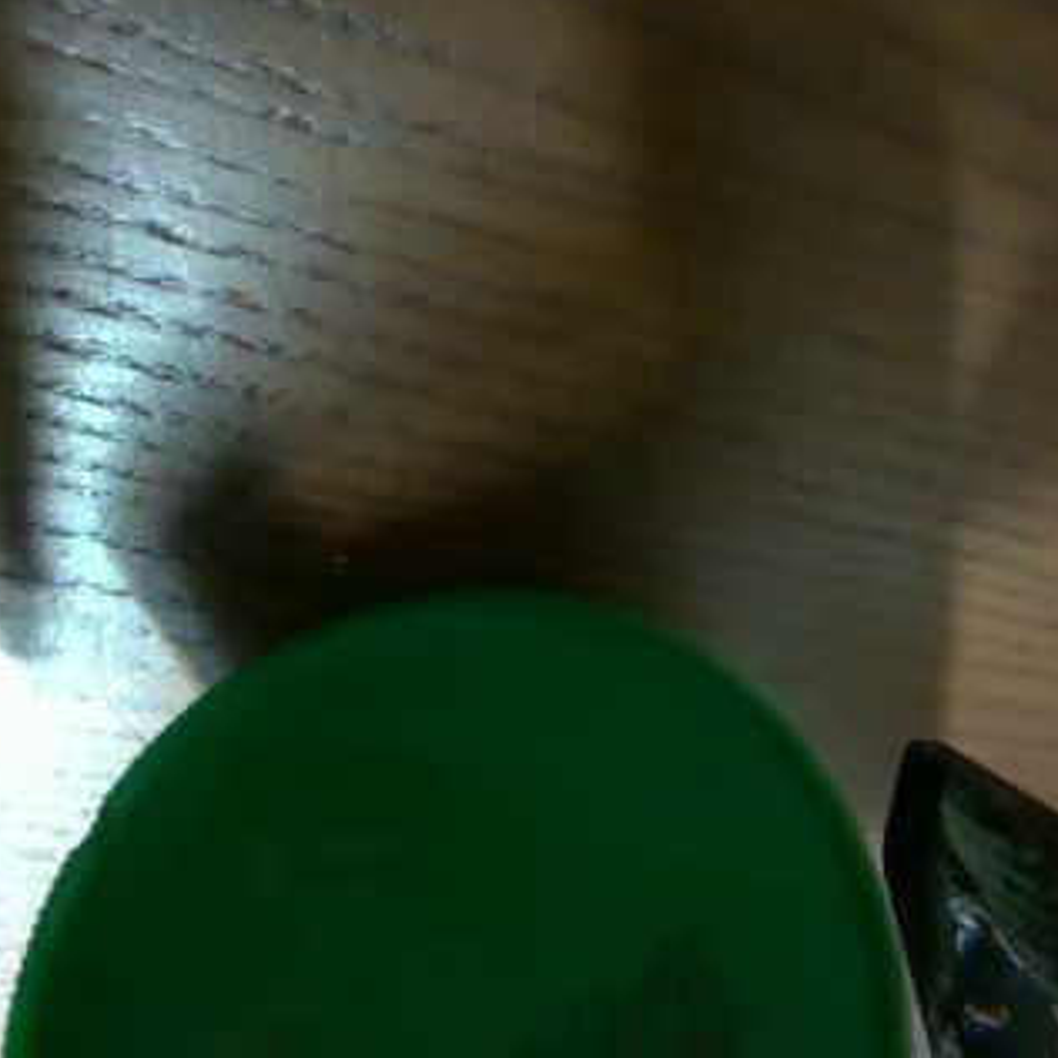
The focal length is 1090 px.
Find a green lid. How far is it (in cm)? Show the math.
Location: (477, 838)
Opposite edges: (95, 825), (855, 825)
Apparent size = 855 - 95 = 760 px
True size ≈ 5.9 cm
Depth = focal length × true size / apparent size = 1090 × 5.9 / 760 = 8.5 cm
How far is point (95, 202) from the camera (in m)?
0.07
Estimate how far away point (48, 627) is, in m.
0.10
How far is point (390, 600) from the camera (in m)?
0.10
